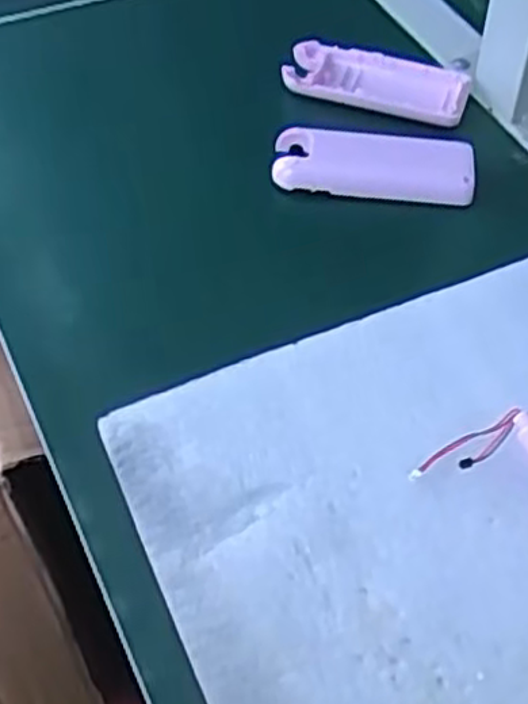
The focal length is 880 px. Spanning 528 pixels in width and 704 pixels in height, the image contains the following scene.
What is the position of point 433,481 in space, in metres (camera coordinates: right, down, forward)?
(0.068, 0.052, 0.346)

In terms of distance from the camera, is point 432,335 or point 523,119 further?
point 523,119

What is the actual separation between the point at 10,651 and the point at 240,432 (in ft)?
0.701

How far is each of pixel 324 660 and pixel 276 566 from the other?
1.51 inches

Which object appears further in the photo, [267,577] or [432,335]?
[432,335]

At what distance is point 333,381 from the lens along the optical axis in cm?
37.7

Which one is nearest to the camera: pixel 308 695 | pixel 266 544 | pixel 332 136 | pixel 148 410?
pixel 308 695

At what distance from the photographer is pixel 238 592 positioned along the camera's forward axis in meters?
0.325

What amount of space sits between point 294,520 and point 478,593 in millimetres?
74

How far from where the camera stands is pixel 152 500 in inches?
13.94

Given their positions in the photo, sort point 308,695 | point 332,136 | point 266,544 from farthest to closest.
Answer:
1. point 332,136
2. point 266,544
3. point 308,695

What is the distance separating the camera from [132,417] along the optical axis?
0.373 meters

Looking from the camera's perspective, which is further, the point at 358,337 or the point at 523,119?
the point at 523,119

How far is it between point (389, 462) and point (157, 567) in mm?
98

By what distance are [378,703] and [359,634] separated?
0.024m

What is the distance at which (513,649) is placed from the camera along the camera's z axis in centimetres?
30.7

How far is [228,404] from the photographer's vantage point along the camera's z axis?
0.376 metres

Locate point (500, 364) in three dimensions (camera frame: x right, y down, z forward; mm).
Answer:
(104, 6, 380)

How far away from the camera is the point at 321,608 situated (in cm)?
31.8

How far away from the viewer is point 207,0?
62.5cm

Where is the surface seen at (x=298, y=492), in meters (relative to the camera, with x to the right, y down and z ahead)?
(0.014, 0.055, 0.348)

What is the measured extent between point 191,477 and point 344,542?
0.067 metres

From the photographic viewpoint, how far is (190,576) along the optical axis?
1.089ft
